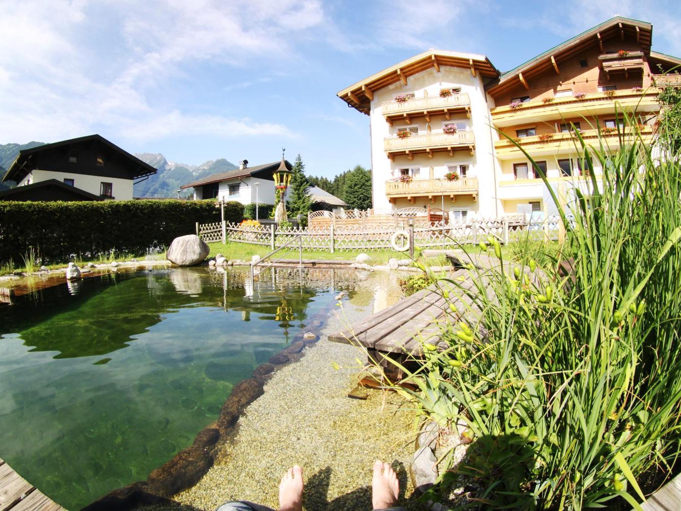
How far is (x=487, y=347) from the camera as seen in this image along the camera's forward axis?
61.9 inches

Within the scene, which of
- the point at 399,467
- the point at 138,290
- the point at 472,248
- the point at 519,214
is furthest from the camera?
the point at 519,214

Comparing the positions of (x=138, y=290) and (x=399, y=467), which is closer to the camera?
(x=399, y=467)

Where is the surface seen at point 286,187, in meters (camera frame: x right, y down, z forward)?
(-3.82, -4.78, 28.14)

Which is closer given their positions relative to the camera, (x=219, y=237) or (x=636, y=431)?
(x=636, y=431)

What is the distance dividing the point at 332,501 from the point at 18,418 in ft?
11.6

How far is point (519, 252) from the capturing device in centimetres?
241

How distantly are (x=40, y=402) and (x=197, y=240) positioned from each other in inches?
529

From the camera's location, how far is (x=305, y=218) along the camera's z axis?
3917 centimetres

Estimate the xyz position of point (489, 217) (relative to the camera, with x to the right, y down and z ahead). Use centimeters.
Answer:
(861, -216, 2325)

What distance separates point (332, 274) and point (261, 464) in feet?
36.6

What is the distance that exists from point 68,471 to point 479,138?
2898cm

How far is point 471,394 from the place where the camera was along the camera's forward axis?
172cm

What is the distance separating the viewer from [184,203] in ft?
76.5

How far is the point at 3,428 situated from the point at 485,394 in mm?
4618

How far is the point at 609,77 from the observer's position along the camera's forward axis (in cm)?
2620

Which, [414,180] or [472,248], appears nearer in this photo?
[472,248]

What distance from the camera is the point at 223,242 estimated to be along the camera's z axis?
22592 mm

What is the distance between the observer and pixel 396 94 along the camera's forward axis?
29655 millimetres

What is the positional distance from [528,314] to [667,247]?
0.56 m

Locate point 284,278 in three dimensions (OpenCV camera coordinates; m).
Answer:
(-1.86, 0.76, 13.36)

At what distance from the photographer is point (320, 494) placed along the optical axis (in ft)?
8.91

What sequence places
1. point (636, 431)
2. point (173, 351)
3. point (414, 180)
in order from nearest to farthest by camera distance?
point (636, 431)
point (173, 351)
point (414, 180)
